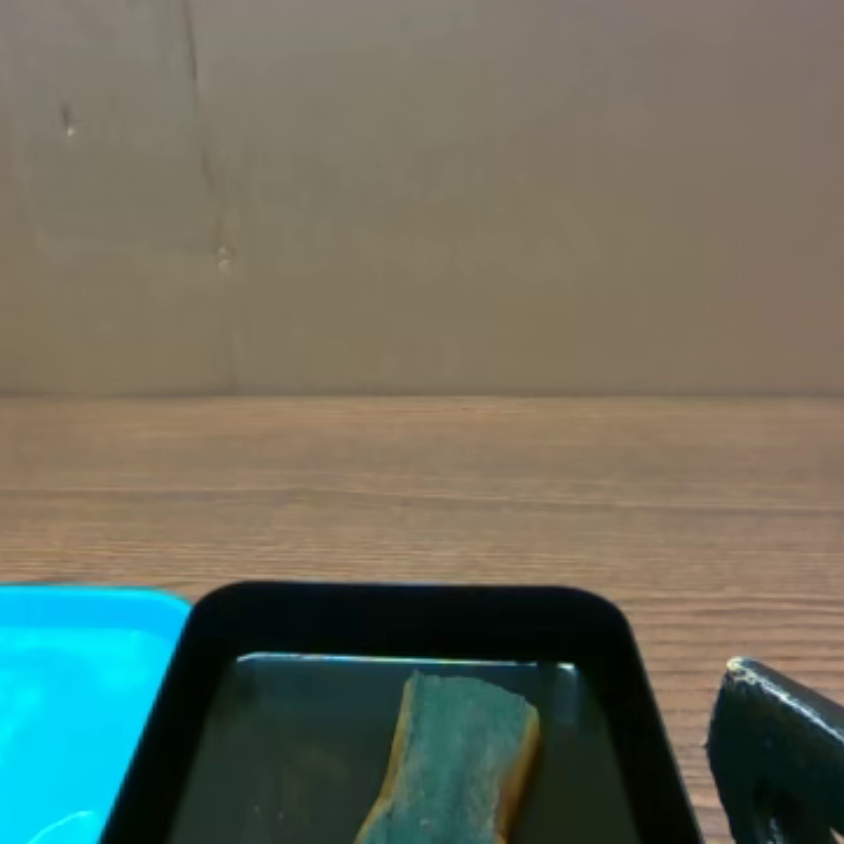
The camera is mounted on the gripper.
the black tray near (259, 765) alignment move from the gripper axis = left 3.5 centimetres, then down 18.3 centimetres
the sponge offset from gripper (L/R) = right 4.6 centimetres
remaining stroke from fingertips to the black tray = 14.8 centimetres
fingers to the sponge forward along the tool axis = 14.0 centimetres
